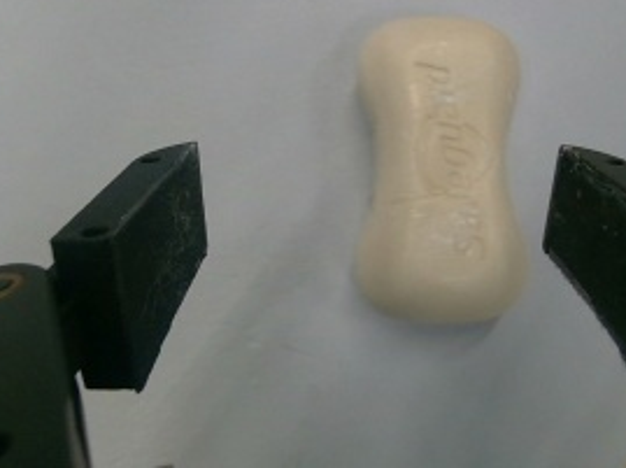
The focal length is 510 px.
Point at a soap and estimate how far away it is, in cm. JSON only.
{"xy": [443, 168], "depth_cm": 14.3}
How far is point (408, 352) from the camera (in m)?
0.17
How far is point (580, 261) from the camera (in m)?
0.10
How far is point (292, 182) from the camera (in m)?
0.17
